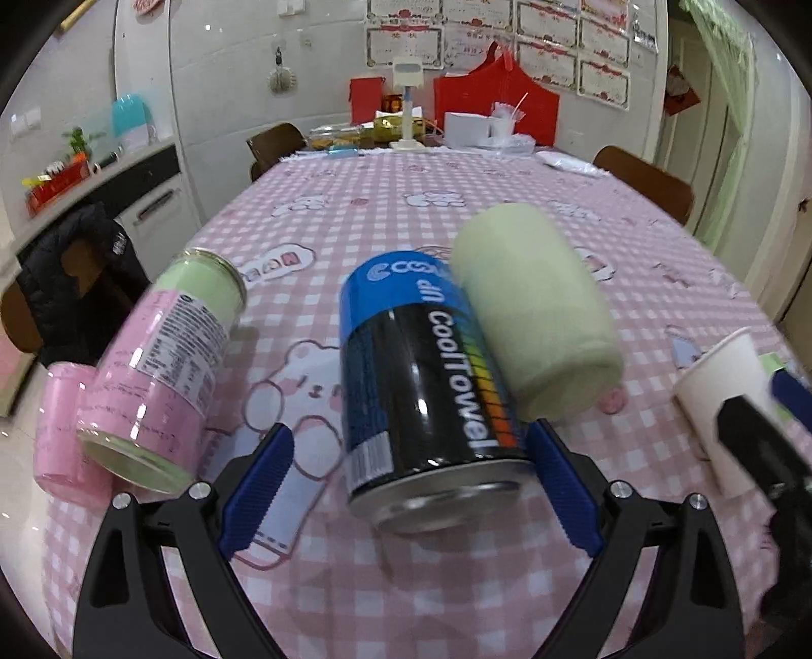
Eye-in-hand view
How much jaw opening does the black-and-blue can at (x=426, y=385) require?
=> Roughly 2.2 in
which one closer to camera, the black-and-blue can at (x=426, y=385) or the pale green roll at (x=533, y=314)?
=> The black-and-blue can
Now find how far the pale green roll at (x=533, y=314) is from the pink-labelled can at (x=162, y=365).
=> Roughly 6.3 in
